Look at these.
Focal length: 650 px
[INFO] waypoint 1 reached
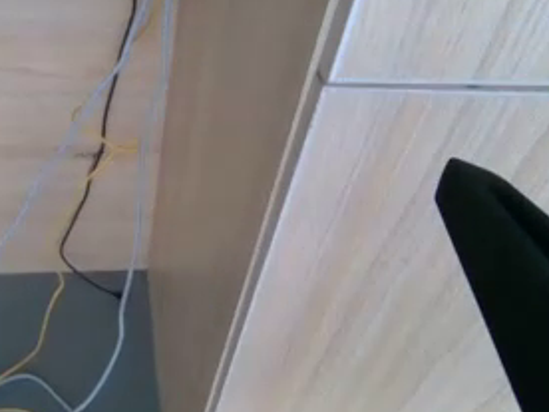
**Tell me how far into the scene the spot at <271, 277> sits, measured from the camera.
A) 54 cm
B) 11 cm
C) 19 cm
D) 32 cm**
A

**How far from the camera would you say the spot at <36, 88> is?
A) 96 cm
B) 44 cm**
A

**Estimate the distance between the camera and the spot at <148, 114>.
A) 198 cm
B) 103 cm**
B

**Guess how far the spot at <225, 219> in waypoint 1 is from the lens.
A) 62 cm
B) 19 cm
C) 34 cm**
A

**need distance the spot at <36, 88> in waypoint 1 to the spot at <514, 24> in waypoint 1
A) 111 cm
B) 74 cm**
B

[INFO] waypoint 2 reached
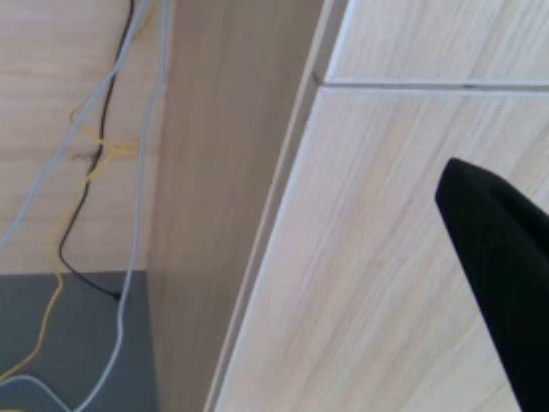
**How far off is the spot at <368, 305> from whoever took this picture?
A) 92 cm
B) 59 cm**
B

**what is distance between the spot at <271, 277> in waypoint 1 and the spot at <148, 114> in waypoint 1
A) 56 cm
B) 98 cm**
A

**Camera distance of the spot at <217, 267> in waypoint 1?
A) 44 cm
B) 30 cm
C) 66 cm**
C

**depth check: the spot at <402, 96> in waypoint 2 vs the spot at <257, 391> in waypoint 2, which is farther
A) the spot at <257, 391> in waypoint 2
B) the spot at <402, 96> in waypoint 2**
A

